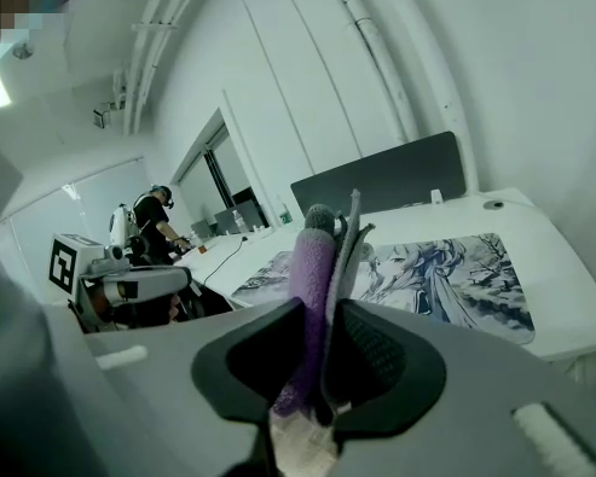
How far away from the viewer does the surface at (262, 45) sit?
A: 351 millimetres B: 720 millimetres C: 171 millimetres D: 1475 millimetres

B

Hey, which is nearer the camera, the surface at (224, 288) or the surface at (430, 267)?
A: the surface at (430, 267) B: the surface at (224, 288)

A

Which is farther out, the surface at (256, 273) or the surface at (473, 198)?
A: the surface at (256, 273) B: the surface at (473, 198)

A

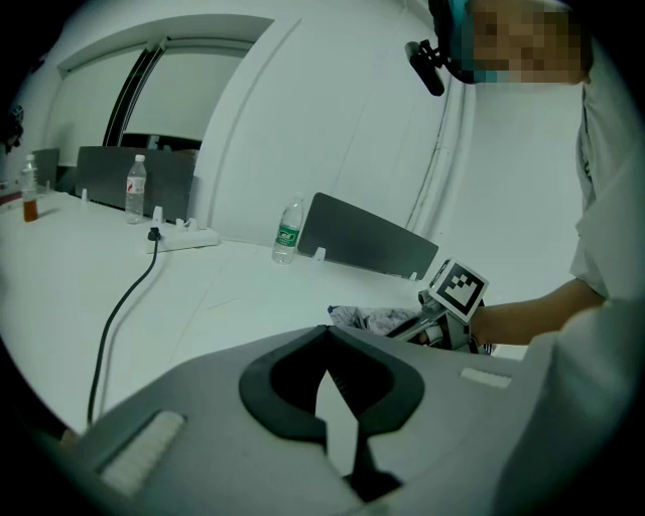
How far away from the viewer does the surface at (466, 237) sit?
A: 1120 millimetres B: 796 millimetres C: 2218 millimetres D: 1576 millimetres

B

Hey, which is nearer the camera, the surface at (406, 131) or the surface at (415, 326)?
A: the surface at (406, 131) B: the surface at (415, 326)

B

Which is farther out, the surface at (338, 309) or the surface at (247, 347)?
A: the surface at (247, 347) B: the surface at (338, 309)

B

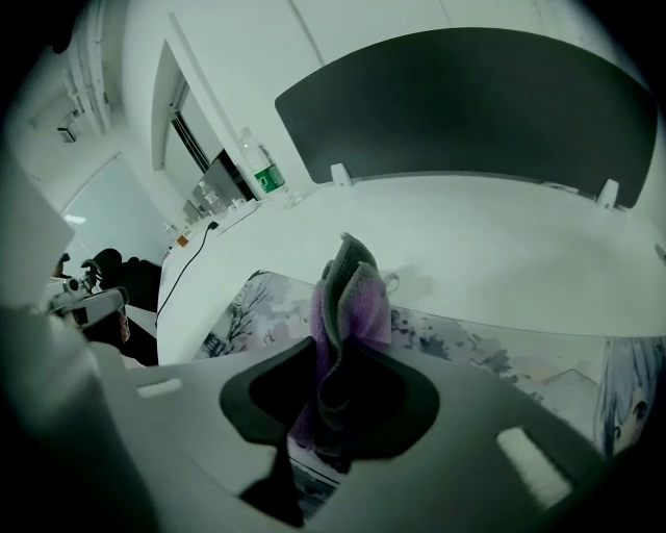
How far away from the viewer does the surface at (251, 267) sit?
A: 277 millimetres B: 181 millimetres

A

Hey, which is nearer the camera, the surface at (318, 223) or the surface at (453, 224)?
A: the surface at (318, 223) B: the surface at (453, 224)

B

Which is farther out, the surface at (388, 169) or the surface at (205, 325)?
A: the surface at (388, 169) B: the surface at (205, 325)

A

